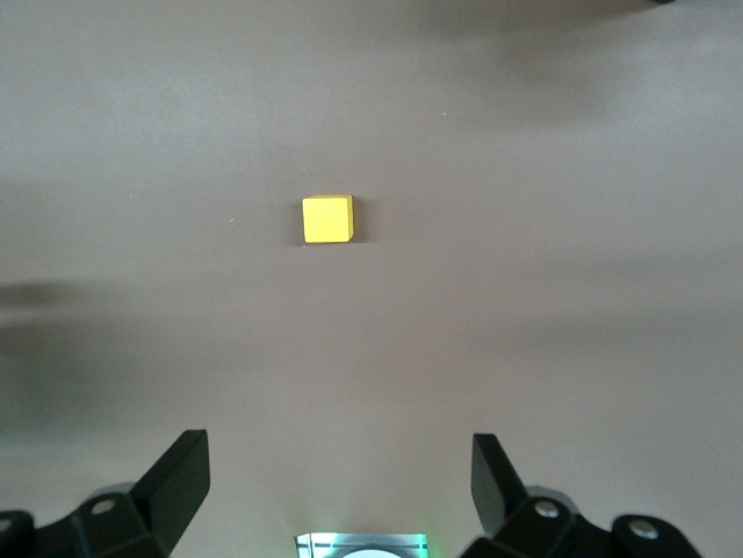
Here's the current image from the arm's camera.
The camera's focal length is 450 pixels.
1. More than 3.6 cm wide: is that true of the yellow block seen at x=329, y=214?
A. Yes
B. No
A.
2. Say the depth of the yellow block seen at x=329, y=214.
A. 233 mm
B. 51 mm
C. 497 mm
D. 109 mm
C.
